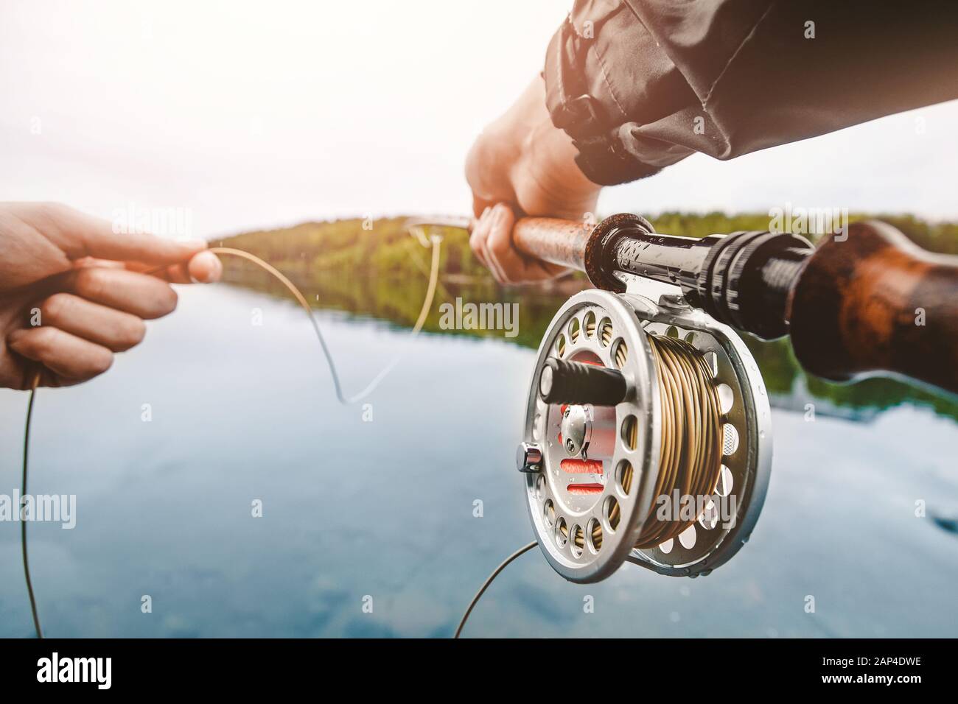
Distance of the gold fishing line on spool at (676, 438) from the lens (inches)? 9.3 in or so.
Distance of the black reel knob from the lens (inches)? I'd say 8.7 in.
Tell me how far into the scene the spot at (725, 10) sits, measured from the camera. (Unit: inches) It's roughly 8.4 in from the lens.
